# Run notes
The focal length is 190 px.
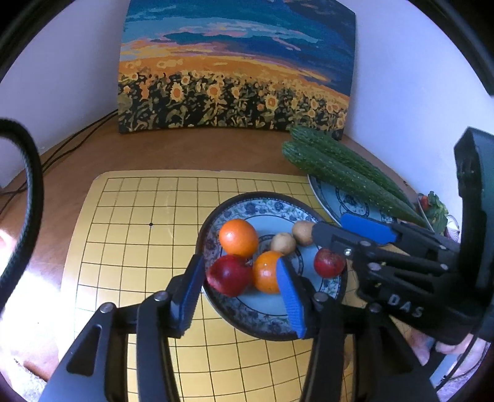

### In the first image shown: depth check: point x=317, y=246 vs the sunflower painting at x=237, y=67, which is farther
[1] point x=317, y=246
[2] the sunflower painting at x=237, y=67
2

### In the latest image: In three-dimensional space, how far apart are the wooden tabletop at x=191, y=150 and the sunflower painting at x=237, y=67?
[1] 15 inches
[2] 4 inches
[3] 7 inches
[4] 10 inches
3

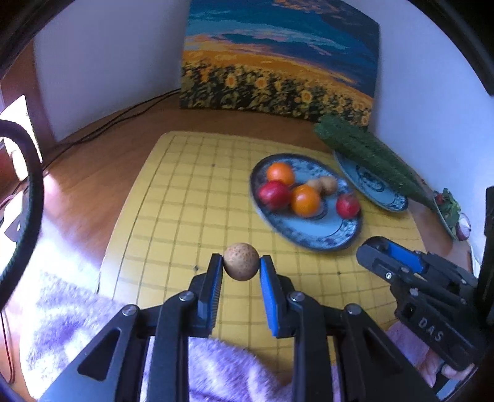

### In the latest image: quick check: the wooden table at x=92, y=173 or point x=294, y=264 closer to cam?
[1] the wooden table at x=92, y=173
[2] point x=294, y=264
2

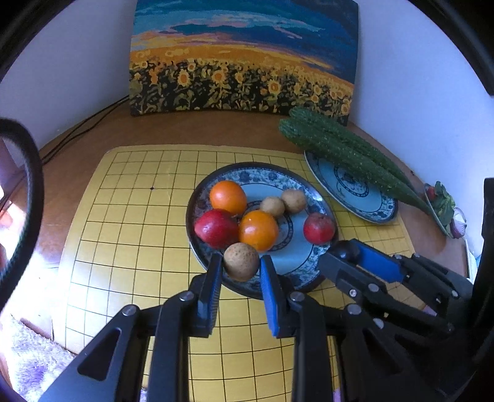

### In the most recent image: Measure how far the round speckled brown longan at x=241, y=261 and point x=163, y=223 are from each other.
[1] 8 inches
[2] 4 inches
2

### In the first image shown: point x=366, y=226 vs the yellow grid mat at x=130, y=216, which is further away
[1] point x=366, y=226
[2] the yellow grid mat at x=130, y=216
2

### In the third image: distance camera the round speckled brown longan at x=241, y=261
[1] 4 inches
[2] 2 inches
1

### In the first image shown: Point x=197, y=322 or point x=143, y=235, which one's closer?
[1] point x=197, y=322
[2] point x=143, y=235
1

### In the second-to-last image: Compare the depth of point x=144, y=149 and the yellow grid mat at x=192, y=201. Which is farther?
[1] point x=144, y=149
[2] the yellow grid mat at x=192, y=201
1

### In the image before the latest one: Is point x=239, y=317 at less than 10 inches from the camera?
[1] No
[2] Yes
2

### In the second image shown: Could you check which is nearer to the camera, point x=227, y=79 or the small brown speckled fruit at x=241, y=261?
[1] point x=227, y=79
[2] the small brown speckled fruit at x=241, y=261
2

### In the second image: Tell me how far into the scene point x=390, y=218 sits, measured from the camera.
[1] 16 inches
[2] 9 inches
2

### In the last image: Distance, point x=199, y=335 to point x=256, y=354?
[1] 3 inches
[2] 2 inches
1

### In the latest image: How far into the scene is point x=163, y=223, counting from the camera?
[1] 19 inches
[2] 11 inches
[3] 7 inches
3

